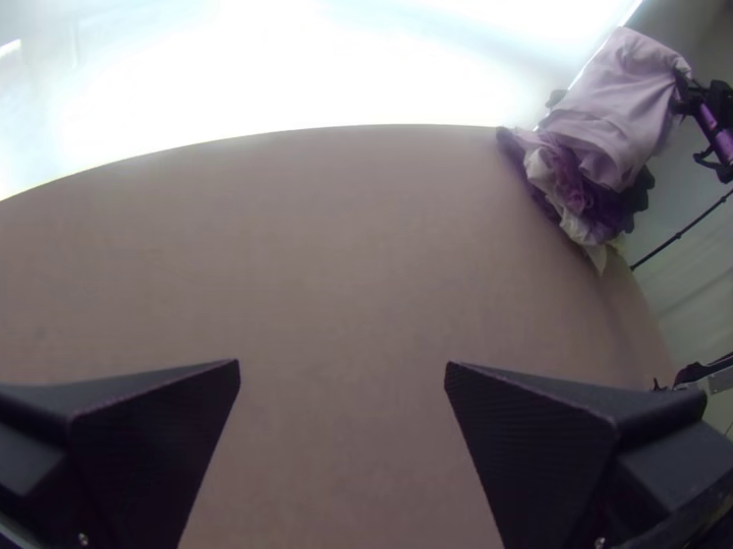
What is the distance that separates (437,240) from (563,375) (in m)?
0.266

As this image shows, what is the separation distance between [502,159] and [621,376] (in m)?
0.471

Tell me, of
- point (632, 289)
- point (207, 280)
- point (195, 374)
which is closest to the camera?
point (195, 374)

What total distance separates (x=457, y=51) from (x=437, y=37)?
74 mm

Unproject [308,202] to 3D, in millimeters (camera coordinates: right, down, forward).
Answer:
(-66, -84, 399)

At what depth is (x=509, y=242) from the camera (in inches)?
20.09

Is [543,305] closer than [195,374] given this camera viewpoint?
No

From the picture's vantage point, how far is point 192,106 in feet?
1.458

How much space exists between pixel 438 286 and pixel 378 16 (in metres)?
0.453

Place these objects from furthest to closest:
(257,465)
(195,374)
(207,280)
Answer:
1. (207,280)
2. (257,465)
3. (195,374)

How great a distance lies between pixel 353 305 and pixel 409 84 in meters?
0.506

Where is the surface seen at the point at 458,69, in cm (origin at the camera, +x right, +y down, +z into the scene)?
(20.6, -44.2, 64.9)

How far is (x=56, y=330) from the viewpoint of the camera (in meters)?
0.223

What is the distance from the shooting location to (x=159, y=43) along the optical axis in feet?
1.110

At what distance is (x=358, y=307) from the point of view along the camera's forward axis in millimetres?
359

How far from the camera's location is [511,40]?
24.91 inches

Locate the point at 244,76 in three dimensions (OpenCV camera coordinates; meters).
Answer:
(-0.182, -0.309, 0.458)

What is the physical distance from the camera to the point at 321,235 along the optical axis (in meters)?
0.384

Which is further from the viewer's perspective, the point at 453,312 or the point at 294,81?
the point at 294,81

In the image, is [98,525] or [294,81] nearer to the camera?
[98,525]

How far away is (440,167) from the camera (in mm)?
532

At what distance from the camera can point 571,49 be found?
2.383 ft

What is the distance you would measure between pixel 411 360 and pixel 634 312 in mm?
603
